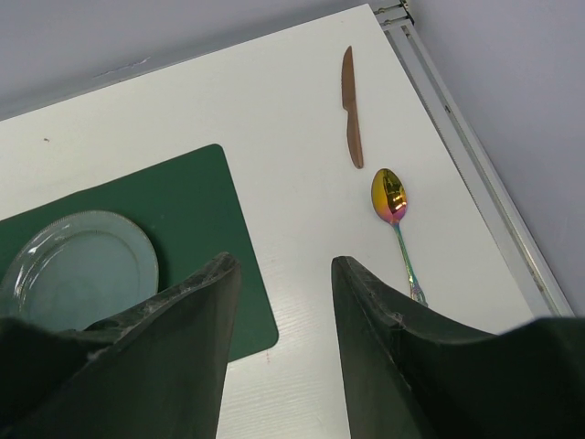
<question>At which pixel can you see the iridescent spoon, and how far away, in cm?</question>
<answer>(x=391, y=201), 43.9 cm</answer>
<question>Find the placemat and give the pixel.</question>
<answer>(x=210, y=201)</answer>
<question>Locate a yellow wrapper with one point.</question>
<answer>I can't spot any yellow wrapper.</answer>
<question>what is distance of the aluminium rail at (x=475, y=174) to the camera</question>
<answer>48.5 cm, roughly.</answer>
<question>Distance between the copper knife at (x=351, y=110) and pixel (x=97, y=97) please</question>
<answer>Roughly 42.3 cm in a straight line.</answer>
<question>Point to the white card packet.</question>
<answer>I don't see a white card packet.</answer>
